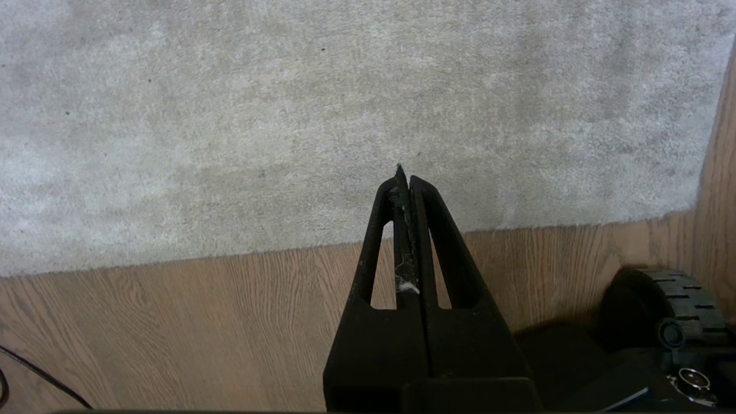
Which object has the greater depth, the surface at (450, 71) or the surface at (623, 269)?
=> the surface at (623, 269)
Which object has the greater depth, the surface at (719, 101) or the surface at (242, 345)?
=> the surface at (242, 345)
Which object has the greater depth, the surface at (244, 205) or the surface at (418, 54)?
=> the surface at (244, 205)
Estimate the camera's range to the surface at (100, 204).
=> around 52.0 cm
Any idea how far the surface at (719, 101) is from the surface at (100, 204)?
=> around 76.7 cm
